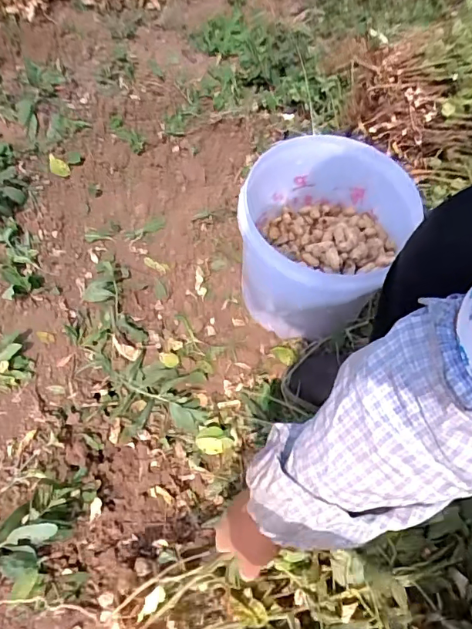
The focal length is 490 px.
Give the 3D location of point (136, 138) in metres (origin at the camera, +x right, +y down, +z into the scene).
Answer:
(-0.207, -0.365, 1.017)

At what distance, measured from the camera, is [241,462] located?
66.0 cm

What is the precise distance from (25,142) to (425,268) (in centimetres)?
85.4

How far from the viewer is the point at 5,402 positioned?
72.2cm

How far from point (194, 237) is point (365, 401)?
638 millimetres

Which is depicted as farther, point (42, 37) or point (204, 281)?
point (42, 37)

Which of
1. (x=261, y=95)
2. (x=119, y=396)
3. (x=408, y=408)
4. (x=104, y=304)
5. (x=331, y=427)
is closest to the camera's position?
(x=408, y=408)

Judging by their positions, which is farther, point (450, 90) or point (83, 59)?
point (83, 59)

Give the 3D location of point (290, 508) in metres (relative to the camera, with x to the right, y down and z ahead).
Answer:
(0.043, 0.155, 0.391)

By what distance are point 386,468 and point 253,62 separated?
1089 mm

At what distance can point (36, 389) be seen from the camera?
0.735 meters

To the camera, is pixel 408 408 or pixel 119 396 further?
pixel 119 396

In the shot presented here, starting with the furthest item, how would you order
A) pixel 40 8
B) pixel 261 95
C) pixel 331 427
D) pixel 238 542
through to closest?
pixel 40 8, pixel 261 95, pixel 238 542, pixel 331 427

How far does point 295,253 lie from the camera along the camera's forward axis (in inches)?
29.22

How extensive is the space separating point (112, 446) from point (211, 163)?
0.620 metres

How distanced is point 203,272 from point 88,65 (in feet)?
2.191

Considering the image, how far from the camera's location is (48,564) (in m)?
0.590

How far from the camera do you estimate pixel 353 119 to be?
0.920 metres

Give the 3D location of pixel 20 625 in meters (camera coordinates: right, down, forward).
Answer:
(-0.243, 0.350, 0.550)

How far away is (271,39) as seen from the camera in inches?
47.07

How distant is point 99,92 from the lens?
109.0 centimetres

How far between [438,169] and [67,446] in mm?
745

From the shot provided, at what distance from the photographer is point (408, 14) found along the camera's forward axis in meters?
1.240
